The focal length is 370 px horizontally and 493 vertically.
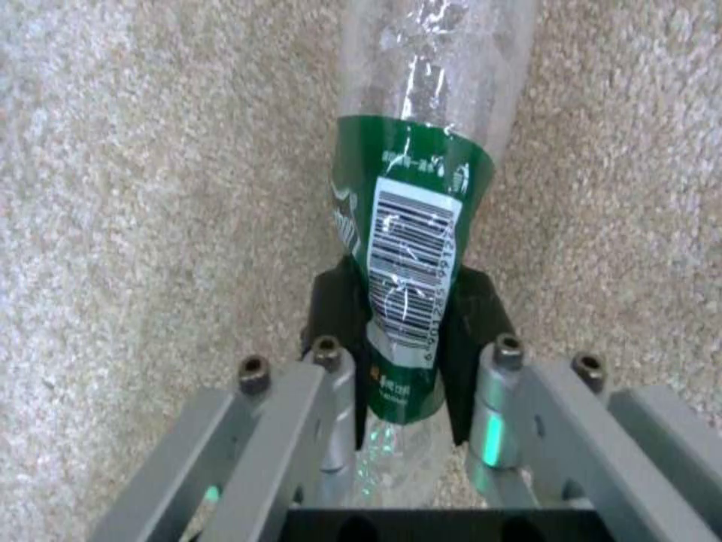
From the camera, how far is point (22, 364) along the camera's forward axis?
172 millimetres

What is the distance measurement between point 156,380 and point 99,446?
1.54 inches

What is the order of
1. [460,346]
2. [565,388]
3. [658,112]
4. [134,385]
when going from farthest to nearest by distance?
[134,385]
[658,112]
[460,346]
[565,388]

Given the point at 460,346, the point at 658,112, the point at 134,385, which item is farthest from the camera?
the point at 134,385

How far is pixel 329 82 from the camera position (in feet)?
0.489

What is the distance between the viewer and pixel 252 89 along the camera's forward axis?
152mm

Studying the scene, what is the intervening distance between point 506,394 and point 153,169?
0.153 meters

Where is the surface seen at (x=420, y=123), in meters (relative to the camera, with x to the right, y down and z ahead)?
(0.015, -0.028, 0.091)

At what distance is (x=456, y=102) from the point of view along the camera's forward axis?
9.0cm

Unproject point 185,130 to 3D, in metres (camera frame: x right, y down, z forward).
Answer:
(-0.075, -0.045, 0.156)

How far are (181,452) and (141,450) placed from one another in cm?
13.2

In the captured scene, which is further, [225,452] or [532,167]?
[532,167]

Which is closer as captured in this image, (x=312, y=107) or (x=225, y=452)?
(x=225, y=452)

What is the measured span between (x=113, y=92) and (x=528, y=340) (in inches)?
7.57

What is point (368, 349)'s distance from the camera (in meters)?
0.103

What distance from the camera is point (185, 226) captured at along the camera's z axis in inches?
6.27

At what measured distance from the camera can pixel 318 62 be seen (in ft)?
0.487

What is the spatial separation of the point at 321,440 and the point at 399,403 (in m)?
0.037

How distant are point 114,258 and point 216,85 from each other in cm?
7.4

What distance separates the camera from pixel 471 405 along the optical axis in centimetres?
9.7

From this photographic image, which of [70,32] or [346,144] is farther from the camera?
[70,32]

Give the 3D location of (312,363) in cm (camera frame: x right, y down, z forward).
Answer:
(-1.1, 1.6, 8.6)

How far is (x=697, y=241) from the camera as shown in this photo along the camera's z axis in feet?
0.468
